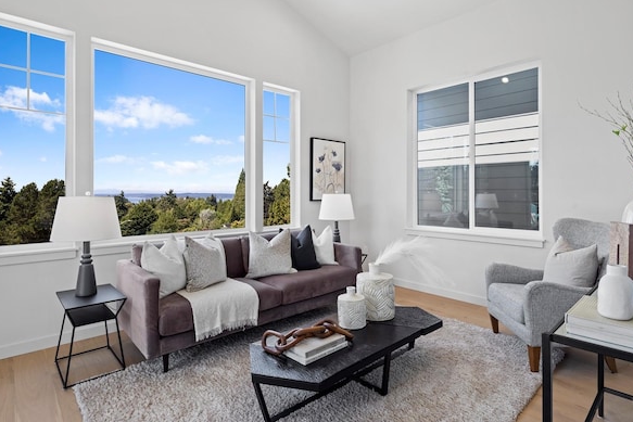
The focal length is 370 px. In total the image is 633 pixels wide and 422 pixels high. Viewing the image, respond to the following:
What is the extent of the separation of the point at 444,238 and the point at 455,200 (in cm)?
46

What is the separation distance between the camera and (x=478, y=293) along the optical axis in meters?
3.96

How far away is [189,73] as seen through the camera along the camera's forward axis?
12.7ft

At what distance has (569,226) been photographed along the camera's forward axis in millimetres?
3015

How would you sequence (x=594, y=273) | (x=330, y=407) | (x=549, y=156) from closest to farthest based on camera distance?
(x=330, y=407), (x=594, y=273), (x=549, y=156)

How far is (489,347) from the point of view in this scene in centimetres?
279

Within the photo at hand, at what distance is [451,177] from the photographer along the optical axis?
434cm

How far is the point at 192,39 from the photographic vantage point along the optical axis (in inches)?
146

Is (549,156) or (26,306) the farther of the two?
(549,156)

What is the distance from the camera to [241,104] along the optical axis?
425cm

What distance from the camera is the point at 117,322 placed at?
2763 millimetres

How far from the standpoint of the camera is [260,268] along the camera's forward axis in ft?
10.9

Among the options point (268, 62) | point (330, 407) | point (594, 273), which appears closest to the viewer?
point (330, 407)

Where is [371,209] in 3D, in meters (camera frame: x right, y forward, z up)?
(0.75, 4.99, 0.01)

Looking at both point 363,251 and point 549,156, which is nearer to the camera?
point 549,156

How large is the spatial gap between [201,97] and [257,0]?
4.30 feet

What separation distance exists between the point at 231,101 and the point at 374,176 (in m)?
2.04

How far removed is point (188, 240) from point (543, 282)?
2546mm

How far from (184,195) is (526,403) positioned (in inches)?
132

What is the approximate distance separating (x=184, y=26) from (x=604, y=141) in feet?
13.0

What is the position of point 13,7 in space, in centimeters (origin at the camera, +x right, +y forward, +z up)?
(-225, 276, 151)

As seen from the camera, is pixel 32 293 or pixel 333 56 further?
pixel 333 56

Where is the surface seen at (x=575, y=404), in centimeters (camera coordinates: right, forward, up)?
(147, 207, -109)
